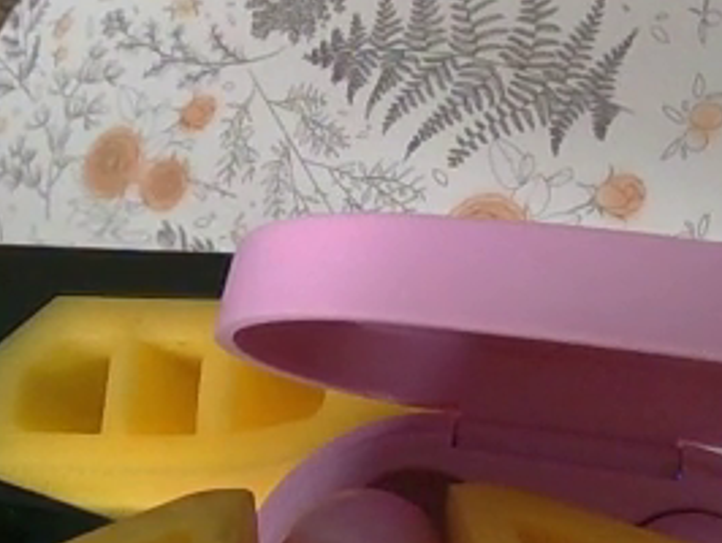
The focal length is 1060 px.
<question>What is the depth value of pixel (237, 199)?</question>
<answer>~0.499 m</answer>
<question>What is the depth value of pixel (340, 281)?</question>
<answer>~0.074 m</answer>
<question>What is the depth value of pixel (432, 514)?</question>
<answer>~0.095 m</answer>
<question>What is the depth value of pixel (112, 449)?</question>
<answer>~0.115 m</answer>
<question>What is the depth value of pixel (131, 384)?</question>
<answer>~0.117 m</answer>
